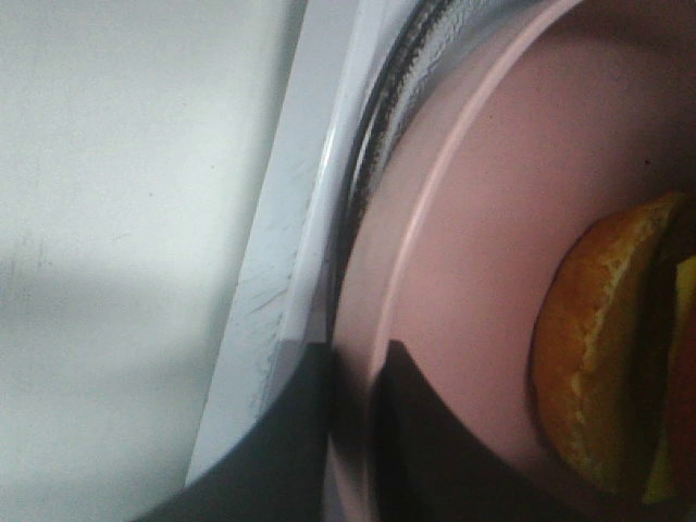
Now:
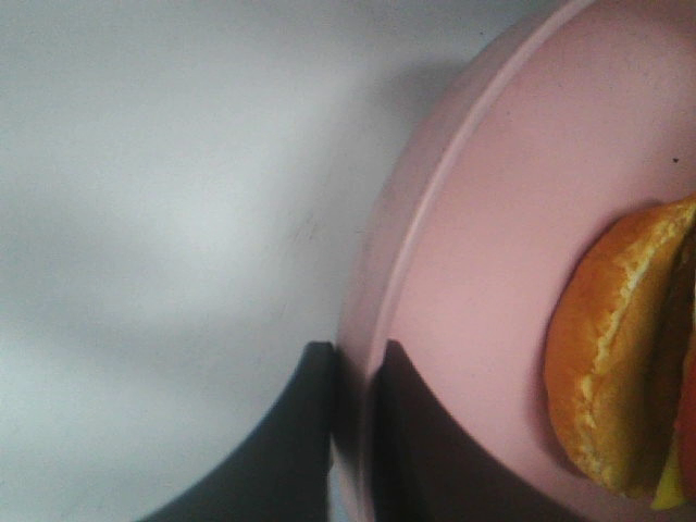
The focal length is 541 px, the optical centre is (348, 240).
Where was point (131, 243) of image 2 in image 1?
out of view
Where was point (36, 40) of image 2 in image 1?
out of view
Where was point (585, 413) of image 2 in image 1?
moved
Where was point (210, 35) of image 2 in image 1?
out of view
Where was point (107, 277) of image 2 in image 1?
out of view
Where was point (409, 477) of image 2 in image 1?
on the gripper
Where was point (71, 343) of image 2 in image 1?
out of view
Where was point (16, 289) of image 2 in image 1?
out of view
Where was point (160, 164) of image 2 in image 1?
out of view
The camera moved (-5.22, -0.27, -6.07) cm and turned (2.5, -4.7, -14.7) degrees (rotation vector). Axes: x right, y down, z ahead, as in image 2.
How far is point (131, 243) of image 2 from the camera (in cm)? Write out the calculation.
In image 1: out of view, so can't triangulate
Depth ≈ 17.7 cm
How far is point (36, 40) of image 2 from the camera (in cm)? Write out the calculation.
In image 1: out of view, so can't triangulate
Depth ≈ 15.1 cm
